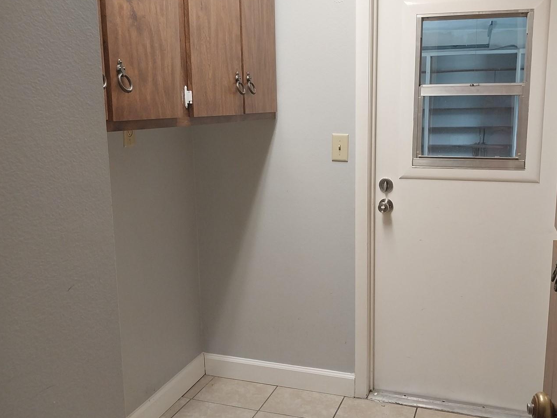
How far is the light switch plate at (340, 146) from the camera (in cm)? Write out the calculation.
Endpoints: (340, 133), (339, 162)
Actual size: about 12.3 cm
Size in pixels = sqrt((340 - 339)^2 + (162 - 133)^2) = 29 px
Focal length: about 530 px
Distance = focal length * actual size / size in pixels = 530 * 12.3 / 29 = 224.8 cm
